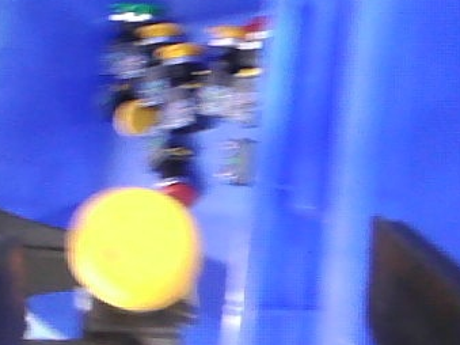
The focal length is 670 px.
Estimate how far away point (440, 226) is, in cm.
26.1
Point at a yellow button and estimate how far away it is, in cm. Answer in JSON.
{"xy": [133, 245], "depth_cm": 20.0}
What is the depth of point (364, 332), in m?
0.24
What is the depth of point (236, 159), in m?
0.51
